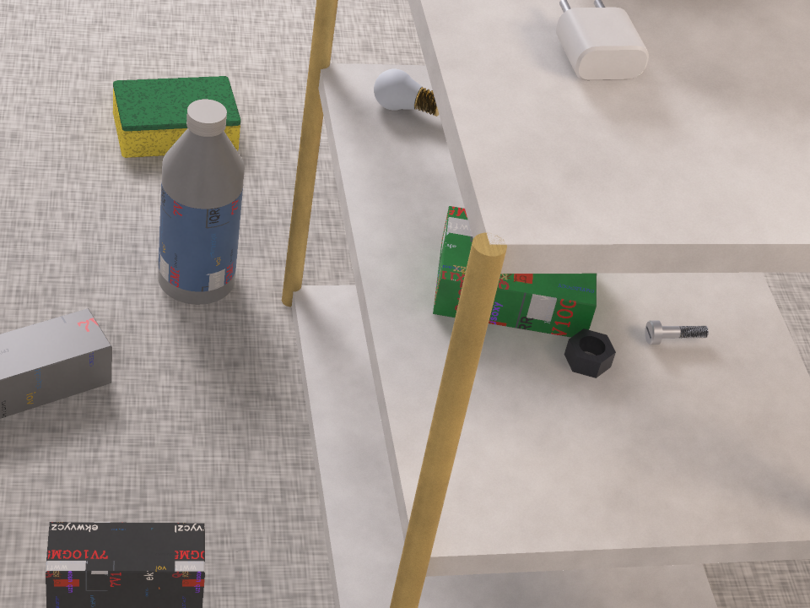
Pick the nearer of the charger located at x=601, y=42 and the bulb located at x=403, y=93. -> the charger
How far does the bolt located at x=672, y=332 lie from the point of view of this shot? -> 969 millimetres
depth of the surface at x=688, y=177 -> 729 millimetres
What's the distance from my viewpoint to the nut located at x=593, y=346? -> 957 millimetres
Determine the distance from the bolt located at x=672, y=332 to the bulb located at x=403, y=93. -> 265 millimetres
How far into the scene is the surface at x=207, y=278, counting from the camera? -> 1269 millimetres
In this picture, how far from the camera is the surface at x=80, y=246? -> 1318 millimetres
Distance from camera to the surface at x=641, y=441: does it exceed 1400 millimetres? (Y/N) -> N
